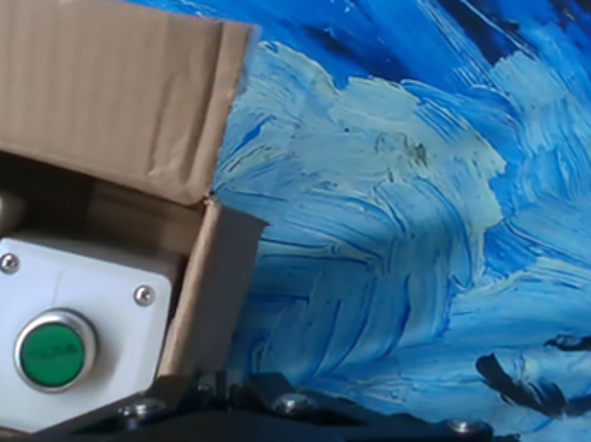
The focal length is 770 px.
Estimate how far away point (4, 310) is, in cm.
29.4
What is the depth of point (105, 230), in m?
0.37
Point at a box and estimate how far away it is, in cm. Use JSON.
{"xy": [74, 81], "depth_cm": 22.1}
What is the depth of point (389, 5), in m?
0.38
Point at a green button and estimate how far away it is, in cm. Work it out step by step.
Pixel: (50, 355)
Edge pixels: (21, 355), (84, 355)
Size in pixels = 84 - 21 = 63 px
Physical size ~ 2.3 cm
Distance from the camera = focal length * physical size / size in pixels = 770 * 2.3 / 63 = 28.1 cm
